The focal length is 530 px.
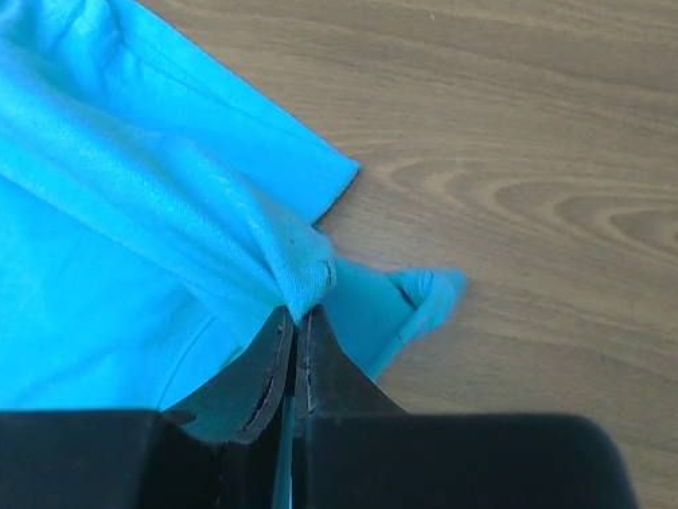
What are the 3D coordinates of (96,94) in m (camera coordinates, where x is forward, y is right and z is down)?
(0.224, -0.105, -0.069)

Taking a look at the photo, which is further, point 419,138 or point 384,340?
point 419,138

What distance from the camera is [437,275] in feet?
0.722

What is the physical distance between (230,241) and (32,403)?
4.39 inches

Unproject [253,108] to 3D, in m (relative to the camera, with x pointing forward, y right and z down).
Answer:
(0.231, -0.037, -0.064)

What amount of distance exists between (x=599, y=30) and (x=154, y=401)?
249mm

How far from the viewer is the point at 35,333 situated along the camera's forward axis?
0.216 m

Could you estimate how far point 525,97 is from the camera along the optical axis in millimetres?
234

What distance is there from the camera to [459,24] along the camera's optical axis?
0.782 ft

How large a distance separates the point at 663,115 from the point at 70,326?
0.881ft

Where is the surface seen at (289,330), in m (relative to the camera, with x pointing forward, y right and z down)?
(0.120, -0.011, 0.017)

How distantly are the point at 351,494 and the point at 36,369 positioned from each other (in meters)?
0.225

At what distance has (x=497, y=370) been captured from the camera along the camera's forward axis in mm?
221

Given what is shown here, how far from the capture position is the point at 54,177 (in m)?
0.207

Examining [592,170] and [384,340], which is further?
[592,170]

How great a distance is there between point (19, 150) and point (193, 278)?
0.090 meters

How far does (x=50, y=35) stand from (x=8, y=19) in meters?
0.017

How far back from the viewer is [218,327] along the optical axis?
8.41 inches

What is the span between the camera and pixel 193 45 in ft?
0.764

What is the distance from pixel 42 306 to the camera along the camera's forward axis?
21.7 centimetres
